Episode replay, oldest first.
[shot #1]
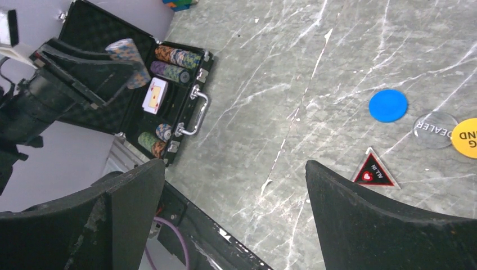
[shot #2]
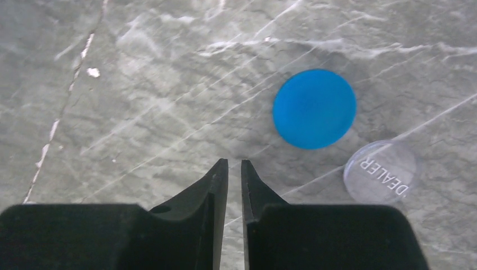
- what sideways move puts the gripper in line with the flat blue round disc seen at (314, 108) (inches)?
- About 1.9in to the right.
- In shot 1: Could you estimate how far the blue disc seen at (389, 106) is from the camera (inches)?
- Maybe 14.2in.
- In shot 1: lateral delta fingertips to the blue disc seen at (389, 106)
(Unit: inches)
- Just about 8.8in to the right.
